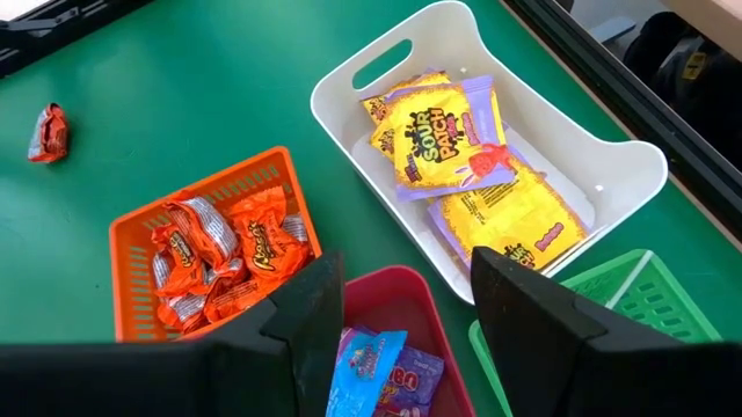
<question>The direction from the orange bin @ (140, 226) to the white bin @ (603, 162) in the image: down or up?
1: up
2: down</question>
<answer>1</answer>
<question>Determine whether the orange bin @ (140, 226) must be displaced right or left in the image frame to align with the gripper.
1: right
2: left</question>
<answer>1</answer>
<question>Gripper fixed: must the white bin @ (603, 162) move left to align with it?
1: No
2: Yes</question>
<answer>2</answer>
